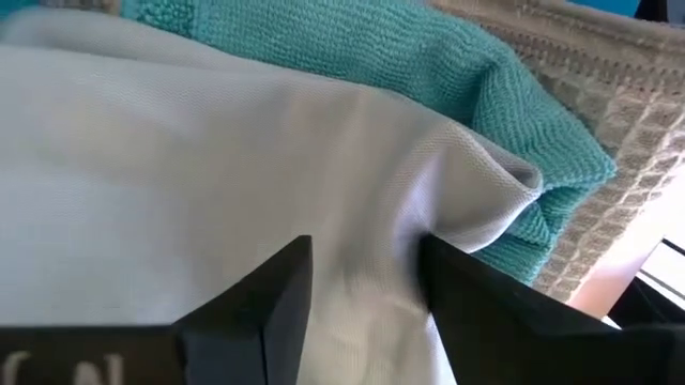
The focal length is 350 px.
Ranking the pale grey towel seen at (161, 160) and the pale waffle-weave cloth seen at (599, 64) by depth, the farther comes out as the pale grey towel.
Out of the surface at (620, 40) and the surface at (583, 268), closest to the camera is the surface at (620, 40).
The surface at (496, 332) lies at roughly 0.07 m from the camera.
